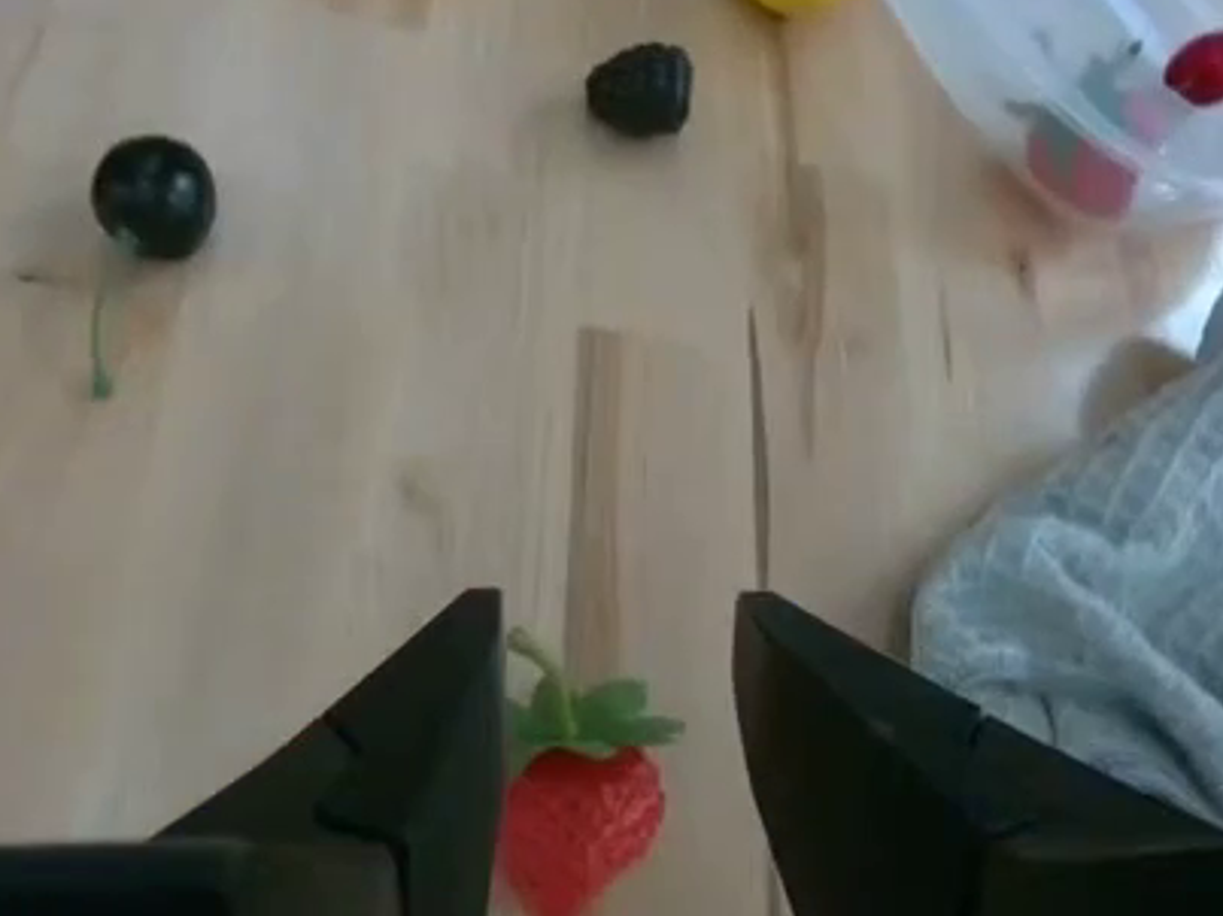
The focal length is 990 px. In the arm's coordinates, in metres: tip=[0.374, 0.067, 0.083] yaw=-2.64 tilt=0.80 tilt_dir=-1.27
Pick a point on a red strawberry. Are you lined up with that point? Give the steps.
Red strawberry: at (584, 814)
Going straight down, the gripper lands at: (526, 730)
Error right in the picture ~ 0.009 m
Error up in the picture ~ -0.014 m
Picture right, in the arm's axes = (cos(yaw), sin(yaw)) = (cos(-2.64), sin(-2.64)) = (-0.877, -0.481)
Picture up, in the arm's axes = (-sin(yaw), cos(yaw)) = (0.481, -0.877)
Move = error right * picture right + error up * picture up = 0.009 * (-0.877, -0.481) + (-0.014) * (0.481, -0.877) = (-0.015, 0.008) m
New position = tip + move = (0.374, 0.067) + (-0.015, 0.008) = (0.359, 0.075) m
Distance to move = sqrt((-0.015)**2 + 0.008**2) = 0.017 m
Lined up (within 0.02 m)? 0.017 < 0.02, so yes
